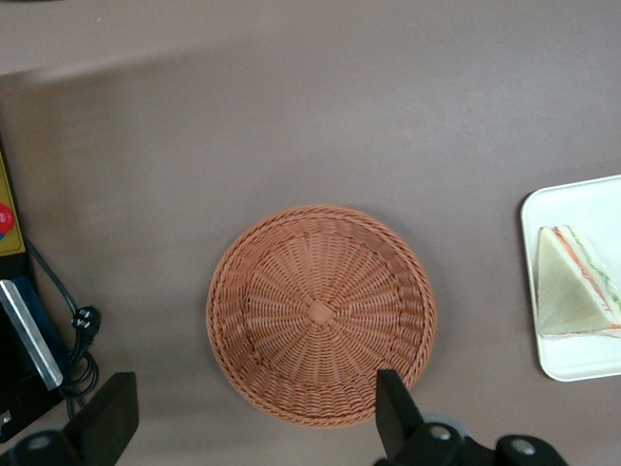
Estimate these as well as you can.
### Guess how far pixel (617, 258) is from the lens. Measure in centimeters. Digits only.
53.9

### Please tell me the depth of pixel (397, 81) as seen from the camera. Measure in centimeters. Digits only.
54.3

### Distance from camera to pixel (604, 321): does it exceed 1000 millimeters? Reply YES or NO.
NO.

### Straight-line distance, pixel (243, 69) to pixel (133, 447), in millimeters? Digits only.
583

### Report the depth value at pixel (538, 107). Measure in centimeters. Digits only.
53.2

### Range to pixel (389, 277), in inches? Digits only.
21.8

